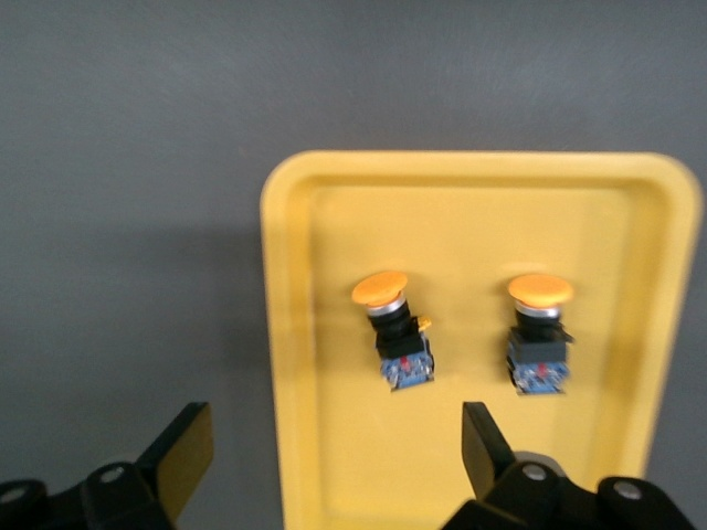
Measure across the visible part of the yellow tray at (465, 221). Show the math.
Actual size ≈ 26.9 cm
Edge pixels: (271, 341), (671, 341)
Size in the image = 671 - 271 = 400 px
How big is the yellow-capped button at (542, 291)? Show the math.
Actual size ≈ 3.8 cm
Edge pixels: (509, 291), (572, 291)
Size in the image = 572 - 509 = 63 px
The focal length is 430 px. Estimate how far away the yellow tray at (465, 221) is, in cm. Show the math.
Depth = focal length × actual size / size in the image = 430 × 26.9 / 400 = 28.9 cm
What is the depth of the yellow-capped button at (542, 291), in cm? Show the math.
Depth = focal length × actual size / size in the image = 430 × 3.8 / 63 = 25.9 cm
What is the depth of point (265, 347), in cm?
33.7
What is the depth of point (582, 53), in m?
0.261
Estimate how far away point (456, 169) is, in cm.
26.2
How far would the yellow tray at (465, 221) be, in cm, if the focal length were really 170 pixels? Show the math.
Depth = focal length × actual size / size in the image = 170 × 26.9 / 400 = 11.4 cm
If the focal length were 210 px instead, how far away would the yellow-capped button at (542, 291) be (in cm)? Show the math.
Depth = focal length × actual size / size in the image = 210 × 3.8 / 63 = 12.7 cm
